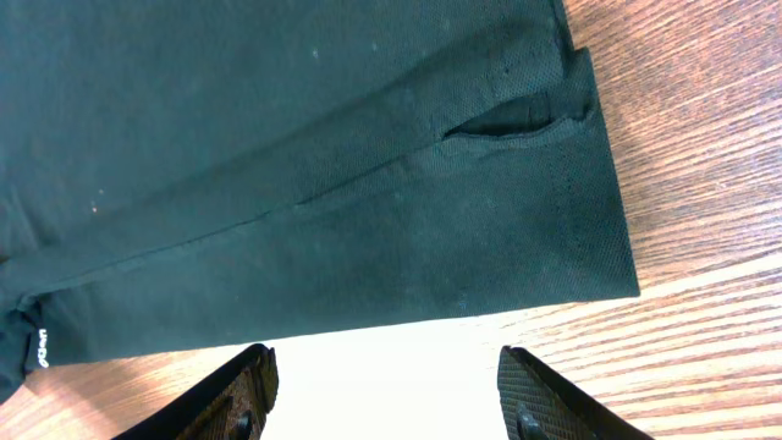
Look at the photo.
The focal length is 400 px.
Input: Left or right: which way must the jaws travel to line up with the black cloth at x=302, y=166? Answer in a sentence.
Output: Compared with the jaws, the black cloth at x=302, y=166 is off to the left.
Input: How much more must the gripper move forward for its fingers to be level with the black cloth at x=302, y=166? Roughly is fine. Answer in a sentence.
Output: The forward distance from the fingertips along the tool axis to the black cloth at x=302, y=166 is 11 cm.
